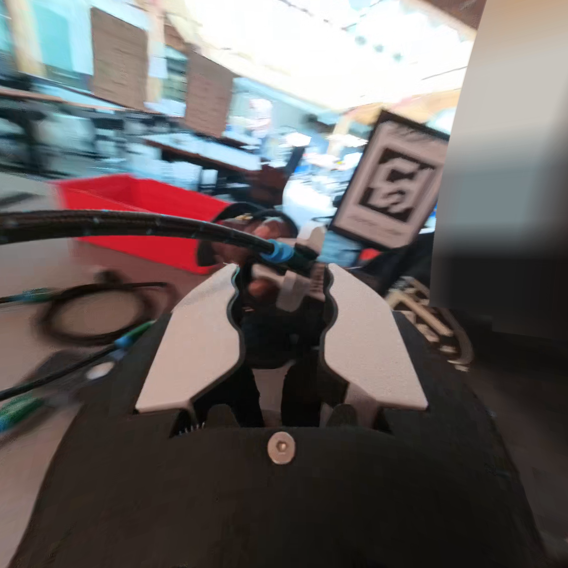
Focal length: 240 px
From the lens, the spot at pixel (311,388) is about 1.0 feet away.
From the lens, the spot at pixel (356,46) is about 13.1 feet away.
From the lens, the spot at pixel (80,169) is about 9.8 feet away.
